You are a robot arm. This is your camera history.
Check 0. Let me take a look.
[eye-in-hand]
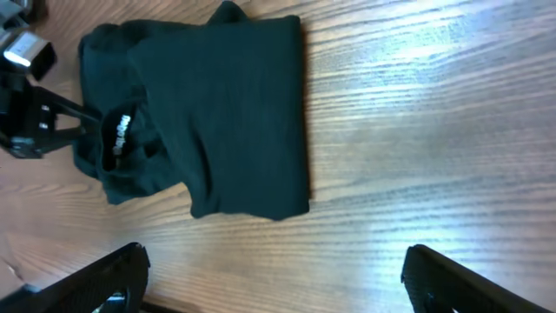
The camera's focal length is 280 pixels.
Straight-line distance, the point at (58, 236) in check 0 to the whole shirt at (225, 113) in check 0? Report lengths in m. 0.53 meters.
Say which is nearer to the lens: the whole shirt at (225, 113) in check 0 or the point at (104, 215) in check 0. The whole shirt at (225, 113) in check 0.
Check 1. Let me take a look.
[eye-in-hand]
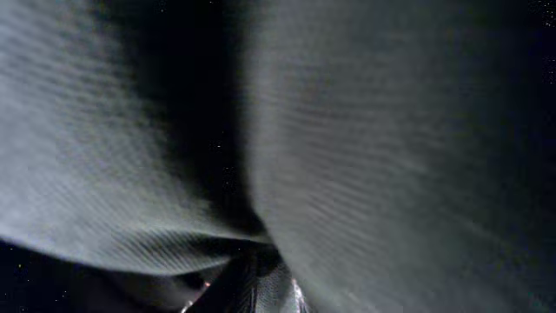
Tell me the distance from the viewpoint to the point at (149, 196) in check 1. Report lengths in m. 0.07 meters.
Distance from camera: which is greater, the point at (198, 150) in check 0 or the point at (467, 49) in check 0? The point at (198, 150) in check 0.
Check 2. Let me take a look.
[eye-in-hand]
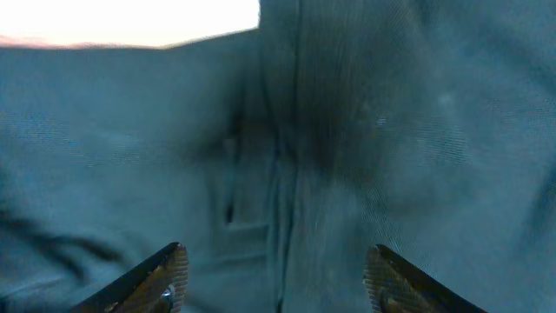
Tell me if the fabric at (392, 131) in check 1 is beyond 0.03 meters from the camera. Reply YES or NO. YES.
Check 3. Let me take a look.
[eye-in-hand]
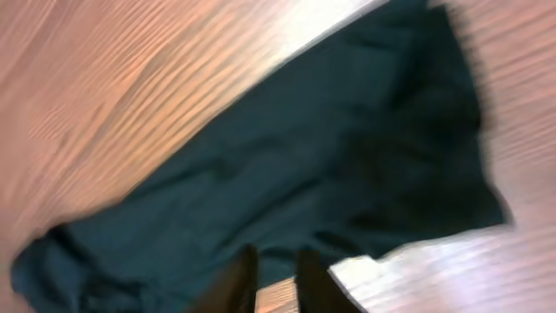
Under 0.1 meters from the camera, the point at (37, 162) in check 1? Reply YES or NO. YES.
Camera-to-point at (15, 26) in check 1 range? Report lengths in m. 0.05 meters.
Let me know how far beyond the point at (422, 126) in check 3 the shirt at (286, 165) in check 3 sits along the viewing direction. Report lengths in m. 0.04 meters.
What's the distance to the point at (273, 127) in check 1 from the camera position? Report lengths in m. 0.06 meters.
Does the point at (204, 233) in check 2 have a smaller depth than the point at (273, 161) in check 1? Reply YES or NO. NO.
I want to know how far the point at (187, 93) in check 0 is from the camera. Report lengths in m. 0.29 meters.
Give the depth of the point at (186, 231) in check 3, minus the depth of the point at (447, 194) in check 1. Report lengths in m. 0.27 meters.
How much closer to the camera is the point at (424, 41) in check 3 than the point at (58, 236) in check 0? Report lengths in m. 0.37 meters.
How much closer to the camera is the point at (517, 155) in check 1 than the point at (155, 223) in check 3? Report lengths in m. 0.29 meters.
